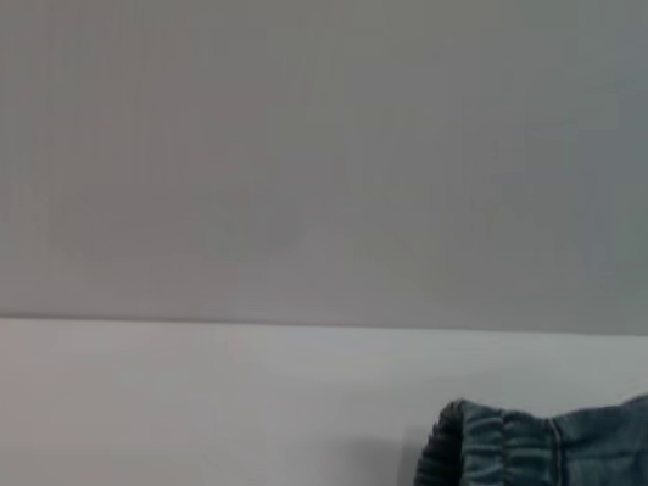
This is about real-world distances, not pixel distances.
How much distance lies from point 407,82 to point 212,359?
16.5 centimetres

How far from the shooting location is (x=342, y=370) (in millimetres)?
375

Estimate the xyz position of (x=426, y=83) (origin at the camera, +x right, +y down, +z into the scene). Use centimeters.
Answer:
(4.1, -6.3, 29.5)

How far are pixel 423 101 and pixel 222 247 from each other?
0.369ft

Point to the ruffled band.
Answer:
[503, 468]

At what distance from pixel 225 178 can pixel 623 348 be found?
258 mm

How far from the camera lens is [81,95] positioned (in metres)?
0.278

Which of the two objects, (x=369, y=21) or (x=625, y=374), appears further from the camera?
(x=625, y=374)

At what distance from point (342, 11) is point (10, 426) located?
218 millimetres

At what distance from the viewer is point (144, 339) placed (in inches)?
14.33

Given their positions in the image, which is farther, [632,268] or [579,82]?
[632,268]

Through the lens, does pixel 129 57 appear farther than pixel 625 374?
No

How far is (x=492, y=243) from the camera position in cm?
36.2

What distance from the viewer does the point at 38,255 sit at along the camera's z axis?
0.330 metres

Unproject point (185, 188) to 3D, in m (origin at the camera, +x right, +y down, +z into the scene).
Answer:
(-0.058, -0.023, 0.314)

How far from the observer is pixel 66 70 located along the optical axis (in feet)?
0.889

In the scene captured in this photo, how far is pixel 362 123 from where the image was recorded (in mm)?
304

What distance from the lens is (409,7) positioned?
0.272 meters
